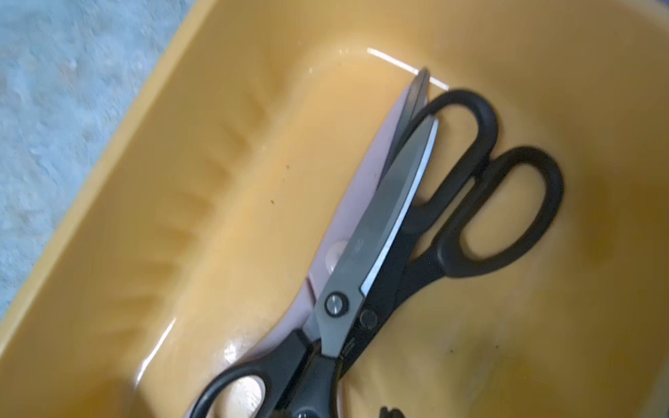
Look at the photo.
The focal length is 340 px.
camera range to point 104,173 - 10.2 centimetres
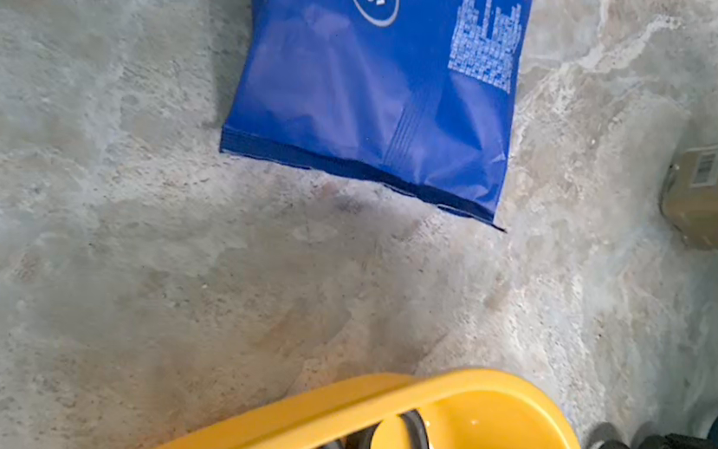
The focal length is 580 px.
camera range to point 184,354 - 19.1 centimetres
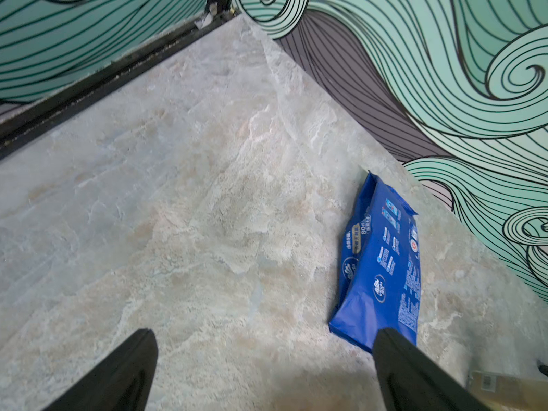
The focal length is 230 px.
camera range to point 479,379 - 30.9 centimetres
